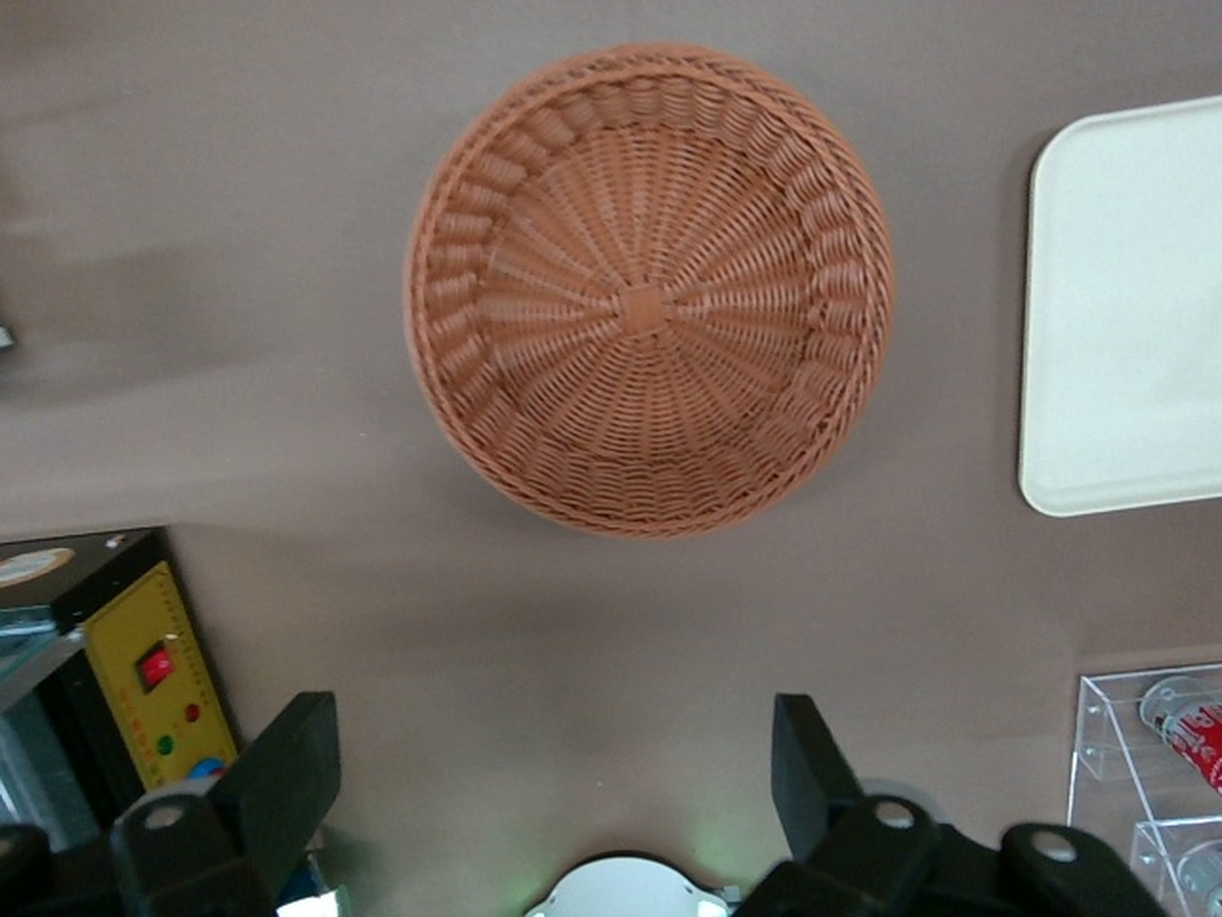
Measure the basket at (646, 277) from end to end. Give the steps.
Actual size ~ 29.1 cm
Opposite edges: (648, 44), (648, 535)
Apparent size = 535 - 44 = 491 px
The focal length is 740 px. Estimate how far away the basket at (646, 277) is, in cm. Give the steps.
Depth = focal length * actual size / apparent size = 740 * 29.1 / 491 = 43.9 cm
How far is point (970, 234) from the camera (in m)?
0.479
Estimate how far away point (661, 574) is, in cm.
56.7
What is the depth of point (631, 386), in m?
0.506
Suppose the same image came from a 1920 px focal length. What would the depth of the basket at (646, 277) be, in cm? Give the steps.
Depth = focal length * actual size / apparent size = 1920 * 29.1 / 491 = 113.8 cm
